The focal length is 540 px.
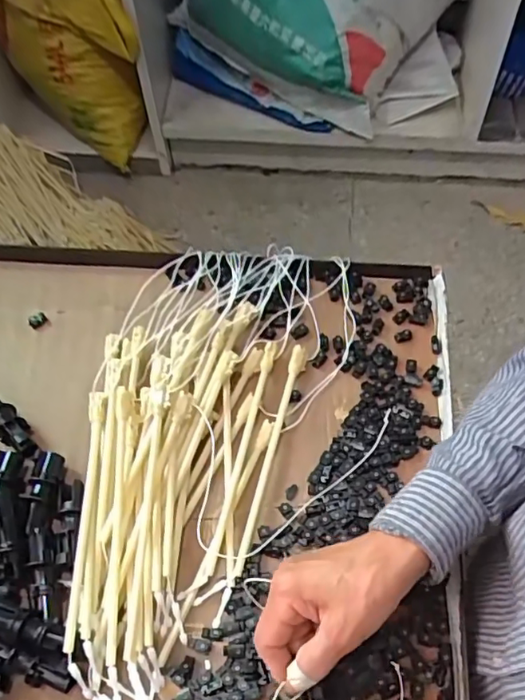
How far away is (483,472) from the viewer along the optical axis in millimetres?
308

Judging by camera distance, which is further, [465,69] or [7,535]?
[465,69]

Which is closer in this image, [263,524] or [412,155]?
[263,524]

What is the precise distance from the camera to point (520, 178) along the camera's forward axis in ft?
5.101

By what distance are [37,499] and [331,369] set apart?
0.252 m

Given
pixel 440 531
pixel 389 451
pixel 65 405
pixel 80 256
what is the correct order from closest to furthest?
pixel 440 531, pixel 389 451, pixel 65 405, pixel 80 256

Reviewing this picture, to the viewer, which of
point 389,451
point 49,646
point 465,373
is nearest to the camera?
point 49,646

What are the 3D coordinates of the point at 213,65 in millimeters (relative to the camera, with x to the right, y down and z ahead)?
(-101, -639, 1594)

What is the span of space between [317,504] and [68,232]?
37.31 inches

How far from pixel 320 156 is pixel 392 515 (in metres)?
1.405

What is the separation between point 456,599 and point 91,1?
1.431 m

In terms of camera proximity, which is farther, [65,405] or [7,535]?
[65,405]

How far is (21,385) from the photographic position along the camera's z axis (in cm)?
48.0

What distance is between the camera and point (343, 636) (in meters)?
0.268

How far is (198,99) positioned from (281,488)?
4.598 ft

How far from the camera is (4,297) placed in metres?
0.535

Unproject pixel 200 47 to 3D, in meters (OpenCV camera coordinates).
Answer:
(-0.131, -0.677, 1.605)

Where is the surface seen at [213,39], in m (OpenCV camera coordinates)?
(-0.097, -0.675, 1.560)

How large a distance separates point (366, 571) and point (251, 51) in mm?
1442

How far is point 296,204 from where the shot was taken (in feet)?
5.202

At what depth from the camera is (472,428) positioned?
0.332m

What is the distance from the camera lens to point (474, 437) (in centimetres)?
32.6

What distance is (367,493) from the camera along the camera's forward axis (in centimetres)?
39.7
